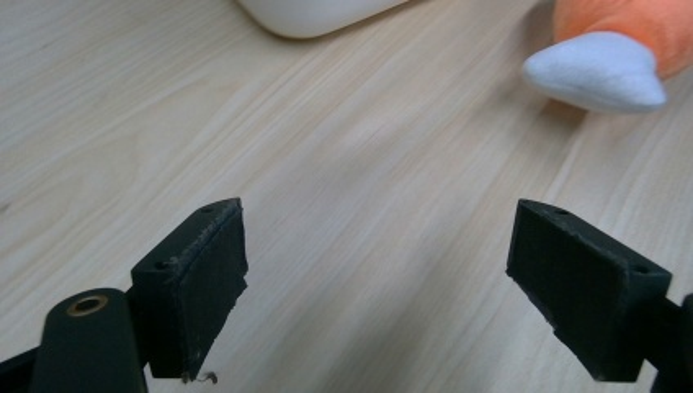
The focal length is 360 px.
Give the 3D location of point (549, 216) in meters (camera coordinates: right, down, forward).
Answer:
(0.047, 0.005, 0.082)

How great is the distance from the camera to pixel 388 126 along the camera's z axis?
176mm

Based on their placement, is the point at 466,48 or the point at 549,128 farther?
the point at 466,48

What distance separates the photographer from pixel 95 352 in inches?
2.00

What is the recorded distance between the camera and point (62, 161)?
0.163m

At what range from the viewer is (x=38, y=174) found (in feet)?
0.523

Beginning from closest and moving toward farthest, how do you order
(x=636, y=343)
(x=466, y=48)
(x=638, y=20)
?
(x=636, y=343) < (x=638, y=20) < (x=466, y=48)

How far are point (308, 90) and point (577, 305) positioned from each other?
153 mm

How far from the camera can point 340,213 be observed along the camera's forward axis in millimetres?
153

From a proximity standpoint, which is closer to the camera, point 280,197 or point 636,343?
point 636,343

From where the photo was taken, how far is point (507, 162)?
6.61 inches

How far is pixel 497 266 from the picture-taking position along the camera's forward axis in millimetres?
144

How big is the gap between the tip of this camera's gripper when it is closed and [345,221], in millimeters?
39

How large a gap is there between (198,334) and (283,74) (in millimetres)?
153

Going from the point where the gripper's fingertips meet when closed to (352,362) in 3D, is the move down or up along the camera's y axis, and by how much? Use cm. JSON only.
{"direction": "down", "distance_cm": 5.2}

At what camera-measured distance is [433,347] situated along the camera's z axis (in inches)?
5.08

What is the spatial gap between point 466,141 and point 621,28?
77mm

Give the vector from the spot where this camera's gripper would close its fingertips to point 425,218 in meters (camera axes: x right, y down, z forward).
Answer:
(0.024, 0.002, 0.040)

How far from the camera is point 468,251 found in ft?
0.482

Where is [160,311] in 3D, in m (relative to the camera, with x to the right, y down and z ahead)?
(-0.034, 0.021, 0.064)

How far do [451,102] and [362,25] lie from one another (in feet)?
0.247

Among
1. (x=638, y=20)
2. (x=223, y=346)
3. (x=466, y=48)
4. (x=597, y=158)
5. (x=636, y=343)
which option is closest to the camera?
(x=636, y=343)

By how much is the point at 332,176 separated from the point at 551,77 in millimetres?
104

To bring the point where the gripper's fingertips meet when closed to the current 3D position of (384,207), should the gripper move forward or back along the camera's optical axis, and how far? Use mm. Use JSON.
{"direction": "forward", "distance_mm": 42}

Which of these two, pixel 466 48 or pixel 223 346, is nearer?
pixel 223 346

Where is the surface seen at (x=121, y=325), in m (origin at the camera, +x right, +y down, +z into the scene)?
(-0.036, 0.021, 0.056)

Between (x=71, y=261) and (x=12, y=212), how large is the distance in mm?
39
